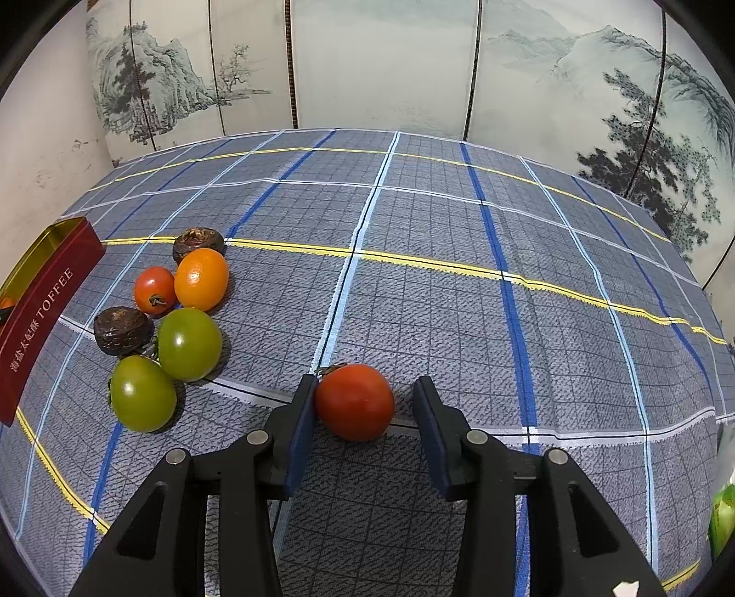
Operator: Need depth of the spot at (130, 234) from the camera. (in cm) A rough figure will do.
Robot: approx. 22cm
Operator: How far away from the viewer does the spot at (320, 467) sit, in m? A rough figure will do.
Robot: approx. 0.10m
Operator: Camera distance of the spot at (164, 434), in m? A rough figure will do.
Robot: approx. 0.11m
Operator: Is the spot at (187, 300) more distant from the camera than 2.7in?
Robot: yes
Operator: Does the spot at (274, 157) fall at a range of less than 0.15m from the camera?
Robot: no
